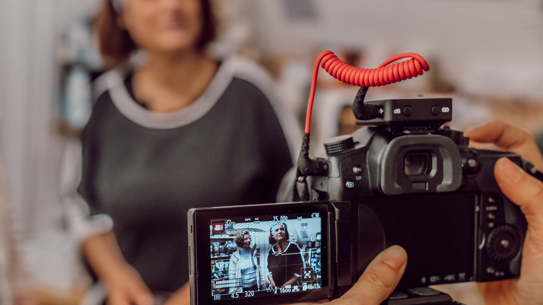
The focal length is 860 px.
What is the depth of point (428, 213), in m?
0.553
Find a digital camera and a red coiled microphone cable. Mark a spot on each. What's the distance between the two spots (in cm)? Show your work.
Digital camera: pixel (366, 220), depth ≈ 53.3 cm
Red coiled microphone cable: pixel (359, 80), depth ≈ 47.2 cm
Offset across the image ≈ 8.0 cm
Depth offset = 53.3 − 47.2 = 6.1 cm
Distance = √(offset across the image² + depth offset²) = √(8.0² + 6.1²) = 10.1 cm
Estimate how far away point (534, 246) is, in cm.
56.8
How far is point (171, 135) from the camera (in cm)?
73.2
